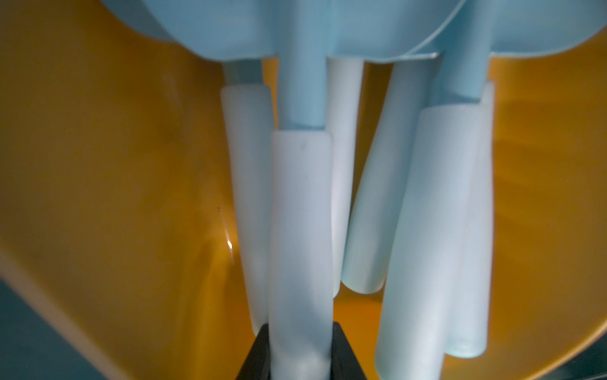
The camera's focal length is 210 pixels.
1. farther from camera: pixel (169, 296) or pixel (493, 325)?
Of pixel (169, 296) and pixel (493, 325), the one with the larger depth is pixel (493, 325).
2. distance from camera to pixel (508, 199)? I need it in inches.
The z-distance from the camera to pixel (508, 199) is 3.9 in.
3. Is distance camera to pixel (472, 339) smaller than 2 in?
no
